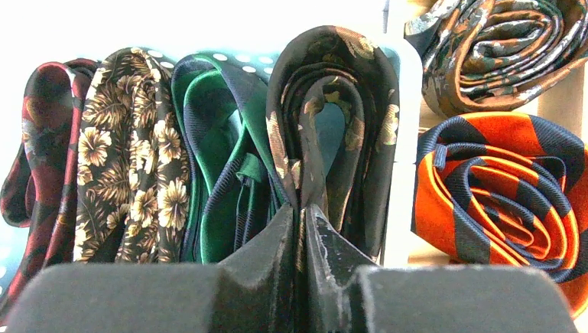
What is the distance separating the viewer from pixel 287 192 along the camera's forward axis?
0.138m

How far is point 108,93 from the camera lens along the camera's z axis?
0.690ft

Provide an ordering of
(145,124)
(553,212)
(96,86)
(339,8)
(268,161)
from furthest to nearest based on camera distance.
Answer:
(339,8)
(145,124)
(96,86)
(553,212)
(268,161)

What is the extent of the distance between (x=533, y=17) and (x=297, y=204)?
0.648 feet

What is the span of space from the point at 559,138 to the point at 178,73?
0.215m

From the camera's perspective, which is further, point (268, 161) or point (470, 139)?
point (470, 139)

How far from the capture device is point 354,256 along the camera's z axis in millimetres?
86

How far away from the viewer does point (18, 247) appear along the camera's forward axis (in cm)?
25.9

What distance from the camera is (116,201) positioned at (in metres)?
0.215

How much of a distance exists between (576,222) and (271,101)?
0.177 m

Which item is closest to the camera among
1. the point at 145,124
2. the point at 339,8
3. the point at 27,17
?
the point at 145,124

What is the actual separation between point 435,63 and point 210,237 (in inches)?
6.68

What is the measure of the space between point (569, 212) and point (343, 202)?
0.415 ft

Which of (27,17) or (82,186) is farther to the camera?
(27,17)

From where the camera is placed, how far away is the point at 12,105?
290 millimetres

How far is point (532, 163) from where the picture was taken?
0.182m

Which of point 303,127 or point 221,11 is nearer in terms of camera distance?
point 303,127

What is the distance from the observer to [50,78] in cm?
21.3

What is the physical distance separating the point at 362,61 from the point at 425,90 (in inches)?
3.39

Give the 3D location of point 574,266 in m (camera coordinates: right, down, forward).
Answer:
(0.153, 0.054, 0.173)

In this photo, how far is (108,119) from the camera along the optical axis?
0.211 meters

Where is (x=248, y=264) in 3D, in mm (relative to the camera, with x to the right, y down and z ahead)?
(-11, 24, 80)

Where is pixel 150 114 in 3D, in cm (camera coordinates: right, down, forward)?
(-9.7, -3.5, 22.6)
